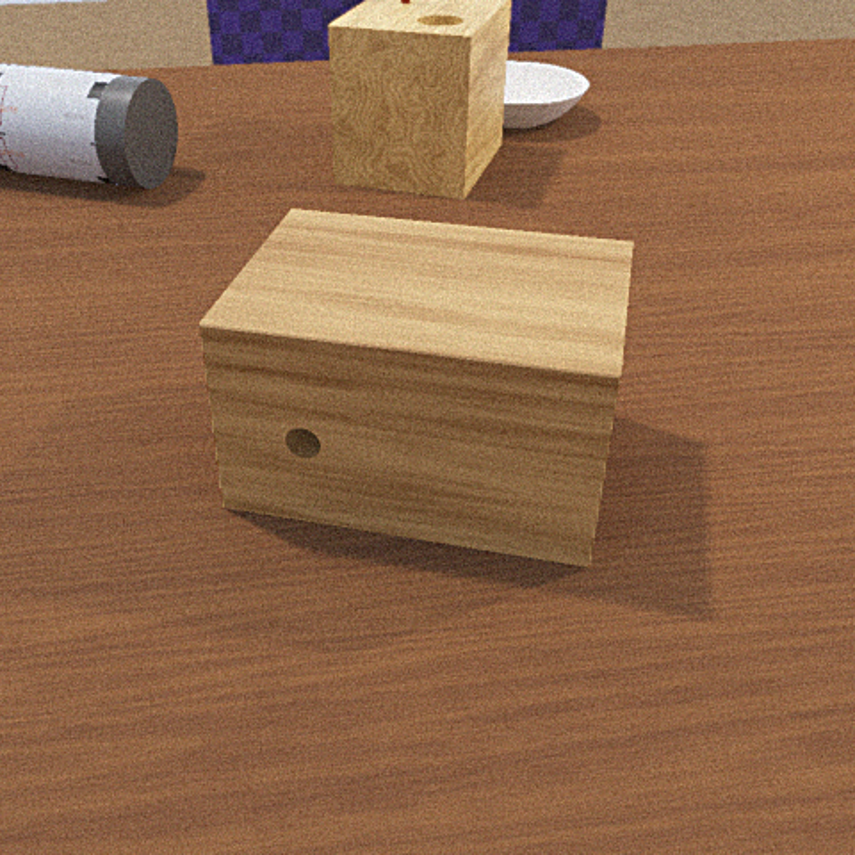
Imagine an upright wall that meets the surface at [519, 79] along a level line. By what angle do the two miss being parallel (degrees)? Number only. 38
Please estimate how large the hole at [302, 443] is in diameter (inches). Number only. 0.4
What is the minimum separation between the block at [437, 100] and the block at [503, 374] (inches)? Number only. 6.3
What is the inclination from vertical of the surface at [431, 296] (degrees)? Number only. 90
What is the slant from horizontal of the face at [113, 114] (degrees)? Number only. 53
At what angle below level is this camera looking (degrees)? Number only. 36
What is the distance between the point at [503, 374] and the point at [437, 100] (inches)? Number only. 9.6
